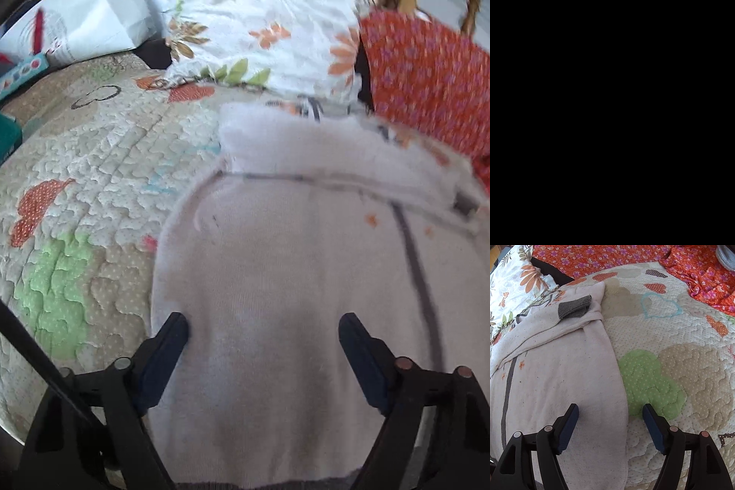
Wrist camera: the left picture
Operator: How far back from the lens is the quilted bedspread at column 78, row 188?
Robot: About 18.5 centimetres from the camera.
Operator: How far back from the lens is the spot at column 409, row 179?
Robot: About 24.2 centimetres from the camera.
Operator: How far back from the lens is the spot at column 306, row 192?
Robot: About 21.1 centimetres from the camera.
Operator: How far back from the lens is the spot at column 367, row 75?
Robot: About 39.5 centimetres from the camera.
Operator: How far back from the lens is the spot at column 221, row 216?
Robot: About 18.4 centimetres from the camera.
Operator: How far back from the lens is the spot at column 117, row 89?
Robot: About 34.0 centimetres from the camera.
